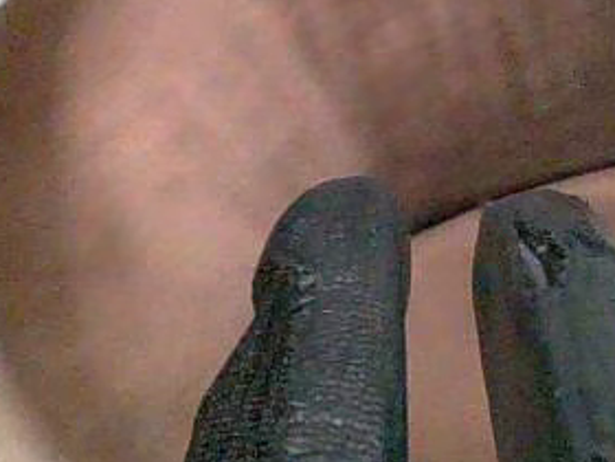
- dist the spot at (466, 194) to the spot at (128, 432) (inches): 13.6
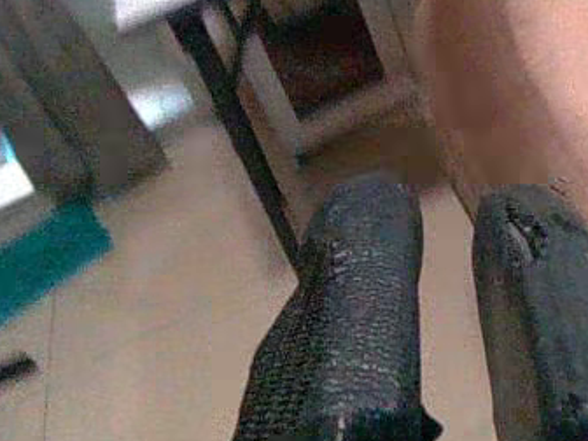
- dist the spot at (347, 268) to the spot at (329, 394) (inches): 0.6
